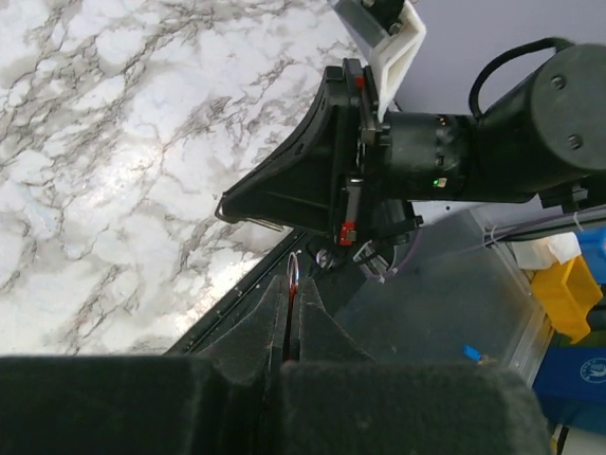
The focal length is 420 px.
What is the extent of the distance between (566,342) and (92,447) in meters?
2.876

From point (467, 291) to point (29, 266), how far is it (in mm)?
725

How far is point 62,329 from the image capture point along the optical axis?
449 millimetres

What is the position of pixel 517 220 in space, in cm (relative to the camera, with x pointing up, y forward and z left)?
(1.4, 81.9, -43.2)

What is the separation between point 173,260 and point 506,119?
427 mm

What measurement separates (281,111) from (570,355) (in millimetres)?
2289

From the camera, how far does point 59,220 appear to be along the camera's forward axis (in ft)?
1.528

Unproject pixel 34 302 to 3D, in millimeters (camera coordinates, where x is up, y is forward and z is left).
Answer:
(-79, 440, 285)

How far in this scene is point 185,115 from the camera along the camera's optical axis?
0.567 m

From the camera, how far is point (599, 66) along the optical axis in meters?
0.178

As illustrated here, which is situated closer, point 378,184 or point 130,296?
point 378,184

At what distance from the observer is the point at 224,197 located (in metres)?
0.300

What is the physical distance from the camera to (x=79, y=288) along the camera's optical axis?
1.524 ft

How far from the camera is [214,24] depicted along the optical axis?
0.615 meters

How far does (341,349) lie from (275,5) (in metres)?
0.718

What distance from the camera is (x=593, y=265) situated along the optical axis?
3.060 feet

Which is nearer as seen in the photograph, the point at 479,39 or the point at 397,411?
the point at 397,411

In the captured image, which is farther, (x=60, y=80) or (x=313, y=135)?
(x=60, y=80)

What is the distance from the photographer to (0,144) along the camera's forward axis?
45.0cm

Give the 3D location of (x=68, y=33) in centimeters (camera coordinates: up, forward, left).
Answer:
(23.5, 50.6, 28.4)

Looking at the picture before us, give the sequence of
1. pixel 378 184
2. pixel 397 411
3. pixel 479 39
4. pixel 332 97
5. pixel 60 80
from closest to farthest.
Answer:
pixel 397 411, pixel 332 97, pixel 378 184, pixel 60 80, pixel 479 39

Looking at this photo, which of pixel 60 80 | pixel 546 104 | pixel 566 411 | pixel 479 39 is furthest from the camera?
pixel 566 411

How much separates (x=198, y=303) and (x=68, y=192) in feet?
0.654
